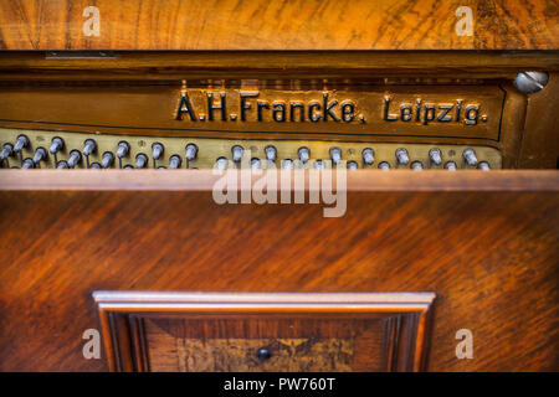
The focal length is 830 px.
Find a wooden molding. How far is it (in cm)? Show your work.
Pixel: (265, 324)
Edge pixels: (103, 329), (426, 331)
Size in the image = sqrt((426 - 103)^2 + (331 - 329)^2) = 323 px
True size: about 22.2 cm
Distance = focal length * true size / size in the image = 830 * 22.2 / 323 = 57.0 cm
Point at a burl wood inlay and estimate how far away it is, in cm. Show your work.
Pixel: (276, 361)
Edge pixels: (157, 369), (350, 354)
Size in the image = sqrt((350 - 157)^2 + (369 - 354)^2) = 194 px
True size: about 13.7 cm
Distance = focal length * true size / size in the image = 830 * 13.7 / 194 = 58.6 cm
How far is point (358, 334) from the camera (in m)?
0.572
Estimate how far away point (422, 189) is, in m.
0.511
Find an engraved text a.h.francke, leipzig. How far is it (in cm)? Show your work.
Pixel: (344, 111)
Edge pixels: (173, 111), (501, 111)
Size in the image = 501 - 173 = 328 px
True size: about 27.0 cm
Distance = focal length * true size / size in the image = 830 * 27.0 / 328 = 68.3 cm
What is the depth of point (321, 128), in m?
0.688
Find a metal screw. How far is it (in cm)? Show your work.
Pixel: (531, 81)
Edge pixels: (514, 83), (548, 78)
Size in the image = sqrt((548 - 514)^2 + (83 - 78)^2) = 34 px
True size: about 2.7 cm
Distance = focal length * true size / size in the image = 830 * 2.7 / 34 = 65.9 cm
